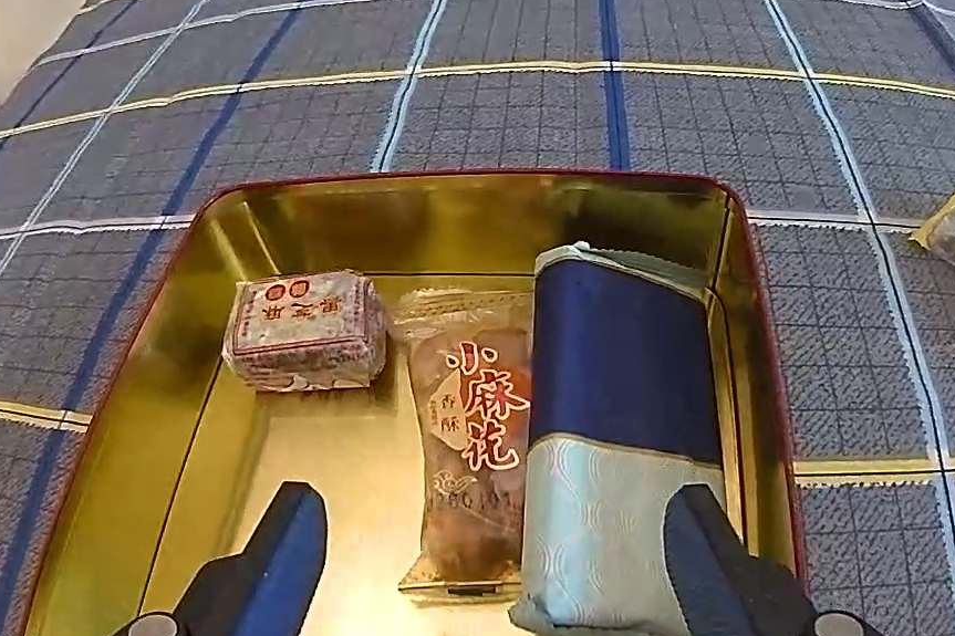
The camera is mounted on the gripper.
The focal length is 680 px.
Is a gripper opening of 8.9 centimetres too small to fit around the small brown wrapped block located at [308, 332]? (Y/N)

N.

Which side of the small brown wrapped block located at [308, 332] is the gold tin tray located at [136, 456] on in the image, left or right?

left

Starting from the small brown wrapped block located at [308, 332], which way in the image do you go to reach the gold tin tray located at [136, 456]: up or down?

down

